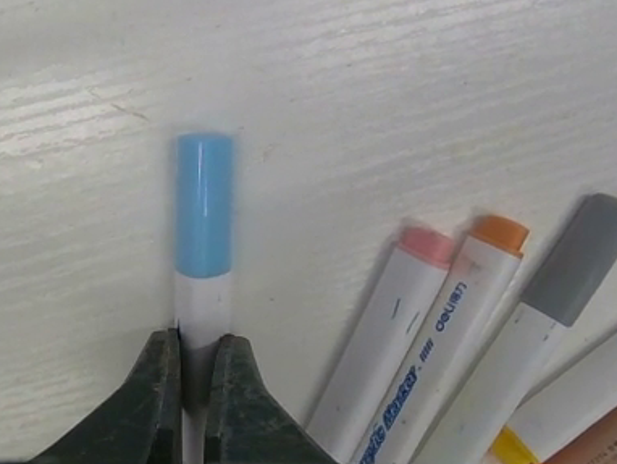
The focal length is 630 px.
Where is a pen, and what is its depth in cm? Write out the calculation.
Location: (567, 280)
Edges: (506, 325), (550, 354)
Size in the image = √((550 - 506)² + (354 - 325)²) = 53 px
Real size ≈ 1.2 cm
Distance from the camera = focal length × real size / size in the image = 630 × 1.2 / 53 = 14.3 cm
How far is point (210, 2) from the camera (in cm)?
13.3
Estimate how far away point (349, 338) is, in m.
0.15
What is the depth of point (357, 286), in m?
0.15
